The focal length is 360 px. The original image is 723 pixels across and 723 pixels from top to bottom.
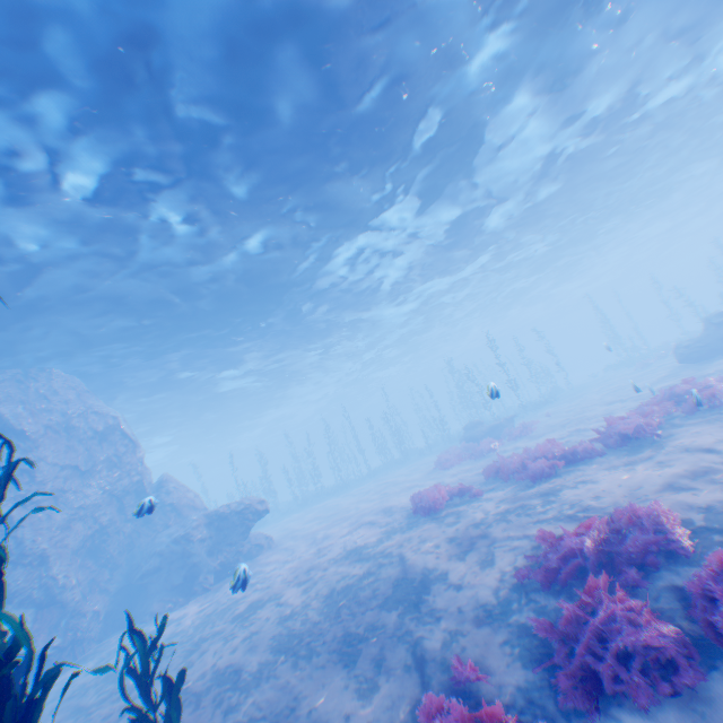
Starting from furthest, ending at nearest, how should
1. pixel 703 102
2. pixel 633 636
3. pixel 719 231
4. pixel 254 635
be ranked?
pixel 719 231, pixel 703 102, pixel 254 635, pixel 633 636

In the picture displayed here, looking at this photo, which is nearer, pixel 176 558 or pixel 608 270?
pixel 176 558

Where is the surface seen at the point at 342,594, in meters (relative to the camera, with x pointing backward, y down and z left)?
(-8.85, 5.71, 0.46)

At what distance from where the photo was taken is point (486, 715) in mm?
4582

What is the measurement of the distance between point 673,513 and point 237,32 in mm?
12962

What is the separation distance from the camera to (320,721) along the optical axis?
5652 millimetres

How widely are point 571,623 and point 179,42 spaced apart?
1323 centimetres

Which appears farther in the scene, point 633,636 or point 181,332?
point 181,332

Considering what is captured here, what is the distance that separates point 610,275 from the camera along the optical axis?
59.3 m

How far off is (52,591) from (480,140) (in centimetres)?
2413

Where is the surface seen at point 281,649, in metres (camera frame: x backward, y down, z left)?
(-7.71, 6.13, 1.70)

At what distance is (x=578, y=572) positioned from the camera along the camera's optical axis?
6.01 metres

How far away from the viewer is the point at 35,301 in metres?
13.8

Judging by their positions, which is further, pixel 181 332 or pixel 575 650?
pixel 181 332

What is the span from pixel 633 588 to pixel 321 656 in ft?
18.4

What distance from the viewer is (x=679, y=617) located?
4.57 meters

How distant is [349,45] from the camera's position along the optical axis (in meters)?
9.65

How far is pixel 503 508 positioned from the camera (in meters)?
9.77

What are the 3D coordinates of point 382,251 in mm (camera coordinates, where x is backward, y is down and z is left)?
(-20969, -6389, -1212)

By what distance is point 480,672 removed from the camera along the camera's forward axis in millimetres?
5223

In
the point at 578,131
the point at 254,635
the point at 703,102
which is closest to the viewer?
the point at 254,635

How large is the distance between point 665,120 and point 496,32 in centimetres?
1584

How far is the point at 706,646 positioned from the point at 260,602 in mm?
10373
